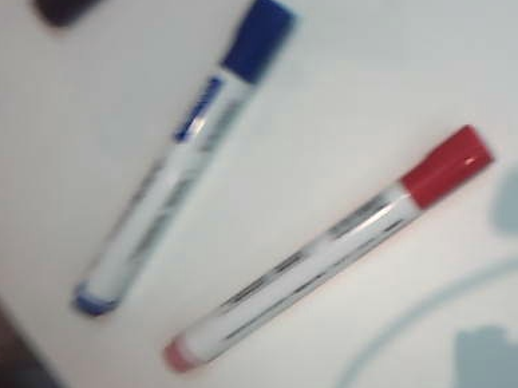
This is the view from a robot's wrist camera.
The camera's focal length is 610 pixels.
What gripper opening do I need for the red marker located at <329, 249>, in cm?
1.6 cm
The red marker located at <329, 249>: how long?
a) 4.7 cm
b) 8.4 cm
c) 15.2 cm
c
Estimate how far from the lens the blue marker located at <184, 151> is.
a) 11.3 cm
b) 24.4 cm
b
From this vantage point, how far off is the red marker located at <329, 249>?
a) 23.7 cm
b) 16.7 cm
a
